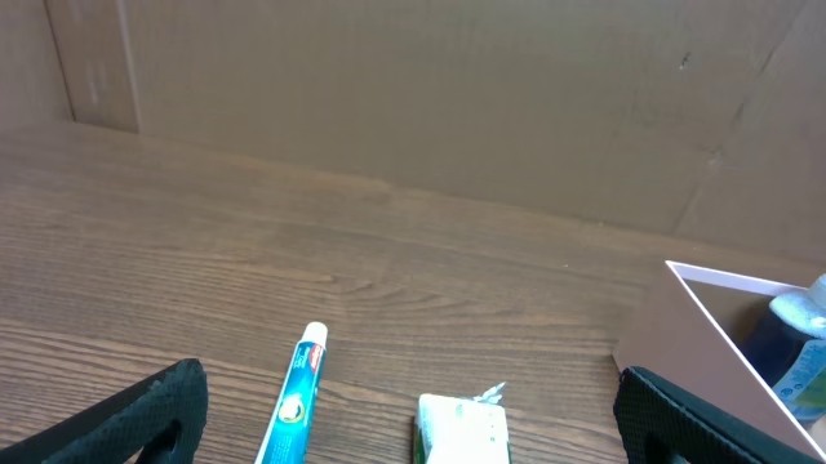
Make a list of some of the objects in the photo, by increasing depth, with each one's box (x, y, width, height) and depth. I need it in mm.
- blue toothpaste tube: [254, 322, 74, 142], 237 mm
- white plastic package: [414, 383, 96, 81], 248 mm
- white cardboard box: [613, 262, 213, 198], 283 mm
- dark blue bottle: [742, 275, 84, 148], 299 mm

